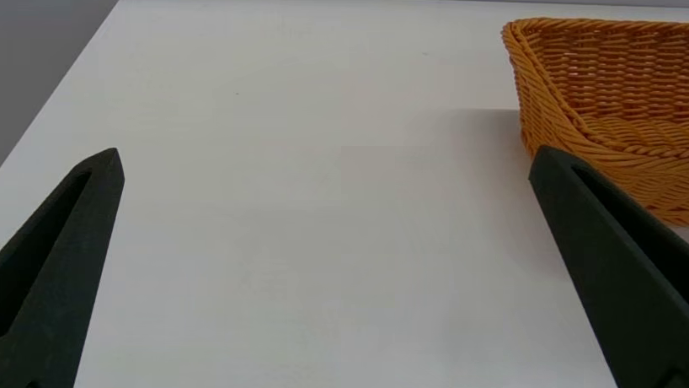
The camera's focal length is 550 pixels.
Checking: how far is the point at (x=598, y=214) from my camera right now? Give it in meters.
0.101

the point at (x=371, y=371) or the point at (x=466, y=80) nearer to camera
point at (x=371, y=371)

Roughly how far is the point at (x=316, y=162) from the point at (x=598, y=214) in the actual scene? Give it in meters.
0.355

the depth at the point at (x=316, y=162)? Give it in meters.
0.448

